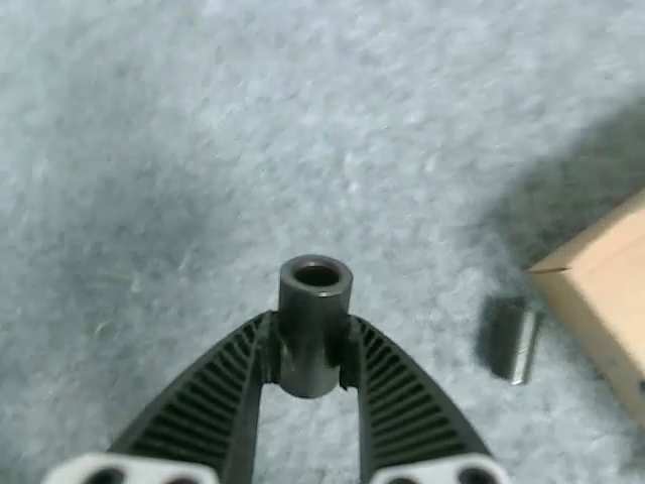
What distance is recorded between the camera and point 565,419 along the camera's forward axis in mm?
208

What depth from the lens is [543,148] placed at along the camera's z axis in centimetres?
22.5

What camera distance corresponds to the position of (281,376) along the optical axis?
4.83 inches

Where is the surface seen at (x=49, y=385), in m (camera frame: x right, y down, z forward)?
(-0.151, 0.076, 0.243)

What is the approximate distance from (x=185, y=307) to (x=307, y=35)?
0.524 feet

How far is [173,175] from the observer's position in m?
0.25

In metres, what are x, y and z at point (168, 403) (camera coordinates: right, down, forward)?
(-0.032, 0.031, 0.088)

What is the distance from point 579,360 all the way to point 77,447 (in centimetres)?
25.4

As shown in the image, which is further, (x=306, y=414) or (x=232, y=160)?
(x=232, y=160)

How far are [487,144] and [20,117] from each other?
264 millimetres

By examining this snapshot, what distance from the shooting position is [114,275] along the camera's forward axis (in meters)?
0.25

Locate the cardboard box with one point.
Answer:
(605, 292)

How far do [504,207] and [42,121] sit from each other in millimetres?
260

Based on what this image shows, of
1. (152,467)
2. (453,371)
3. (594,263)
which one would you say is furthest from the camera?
(453,371)

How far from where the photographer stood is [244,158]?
0.802 ft

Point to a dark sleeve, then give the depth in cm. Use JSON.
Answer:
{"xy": [314, 303], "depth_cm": 10.9}

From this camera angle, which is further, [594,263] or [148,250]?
[148,250]

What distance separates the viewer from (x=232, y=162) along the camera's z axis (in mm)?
245

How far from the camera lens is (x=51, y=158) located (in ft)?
0.85
